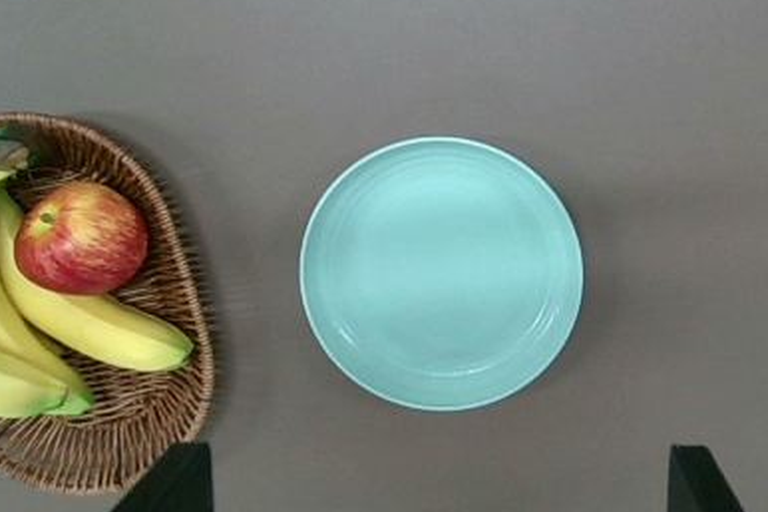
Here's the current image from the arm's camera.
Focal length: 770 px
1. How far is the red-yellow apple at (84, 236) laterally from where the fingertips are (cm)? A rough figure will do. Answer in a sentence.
The side offset from the fingertips to the red-yellow apple at (84, 236) works out to 25 centimetres to the left.
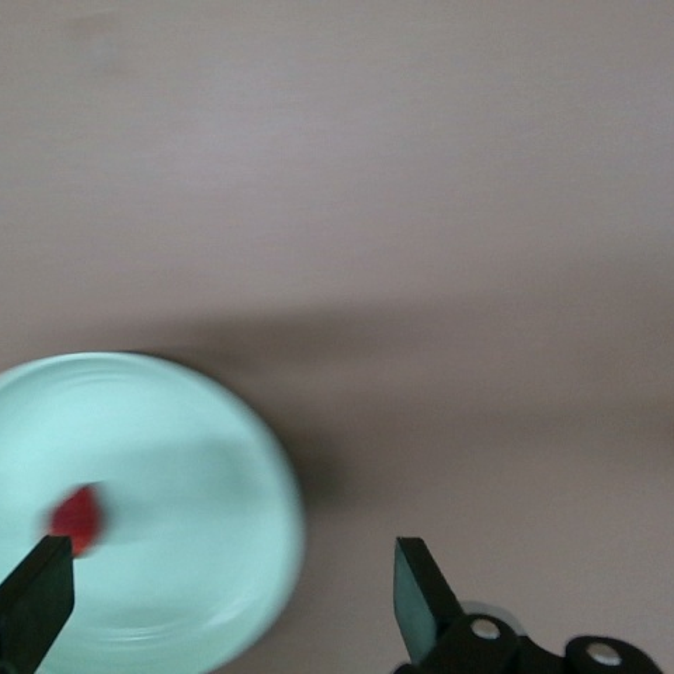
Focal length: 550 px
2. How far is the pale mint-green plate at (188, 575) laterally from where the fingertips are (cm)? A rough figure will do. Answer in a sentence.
The side offset from the fingertips to the pale mint-green plate at (188, 575) works out to 4 centimetres to the left.
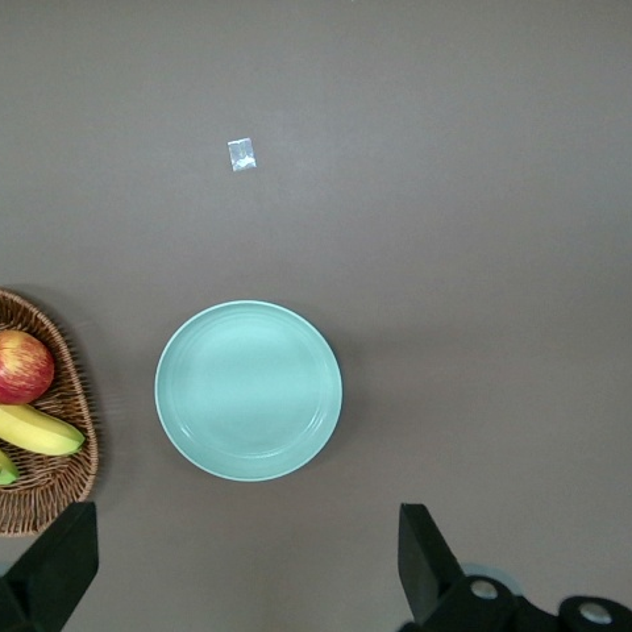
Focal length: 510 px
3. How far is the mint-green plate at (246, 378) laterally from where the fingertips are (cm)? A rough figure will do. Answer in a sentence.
The side offset from the fingertips to the mint-green plate at (246, 378) works out to 3 centimetres to the left.
